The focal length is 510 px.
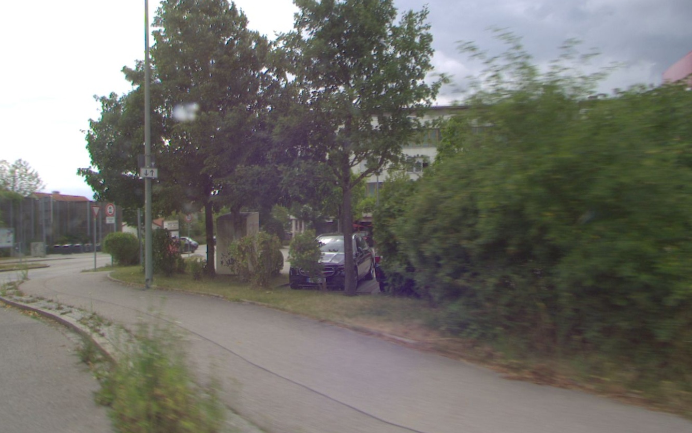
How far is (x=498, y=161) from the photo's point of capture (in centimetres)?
528

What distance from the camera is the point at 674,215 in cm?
416

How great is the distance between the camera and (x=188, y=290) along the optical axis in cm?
1094

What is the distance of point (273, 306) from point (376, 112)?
4.91 metres

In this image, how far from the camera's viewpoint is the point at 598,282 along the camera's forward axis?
4.59 meters

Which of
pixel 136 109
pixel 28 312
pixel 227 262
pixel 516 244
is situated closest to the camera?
pixel 516 244

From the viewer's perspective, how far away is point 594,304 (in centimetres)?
466

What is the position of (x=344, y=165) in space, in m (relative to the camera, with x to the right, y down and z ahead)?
(-0.05, -1.15, 11.97)

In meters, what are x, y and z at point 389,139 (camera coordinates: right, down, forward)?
(1.01, -1.78, 12.24)

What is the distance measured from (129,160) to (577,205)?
42.3ft

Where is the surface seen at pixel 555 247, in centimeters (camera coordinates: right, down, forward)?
(201, 29, 509)

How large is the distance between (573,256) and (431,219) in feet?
6.14

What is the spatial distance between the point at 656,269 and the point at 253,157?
9.40 metres

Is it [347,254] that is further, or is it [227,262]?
[227,262]

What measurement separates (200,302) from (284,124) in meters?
4.30

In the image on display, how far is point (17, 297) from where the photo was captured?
1090 centimetres

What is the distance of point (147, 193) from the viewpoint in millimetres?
15233

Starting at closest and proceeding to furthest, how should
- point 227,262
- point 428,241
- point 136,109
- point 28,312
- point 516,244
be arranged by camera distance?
point 516,244, point 428,241, point 28,312, point 136,109, point 227,262

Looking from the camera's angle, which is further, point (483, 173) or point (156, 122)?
point (156, 122)

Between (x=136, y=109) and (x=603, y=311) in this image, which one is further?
(x=136, y=109)

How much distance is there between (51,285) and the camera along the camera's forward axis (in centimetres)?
1309

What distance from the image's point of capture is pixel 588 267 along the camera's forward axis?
427cm

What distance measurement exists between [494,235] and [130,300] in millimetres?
7540
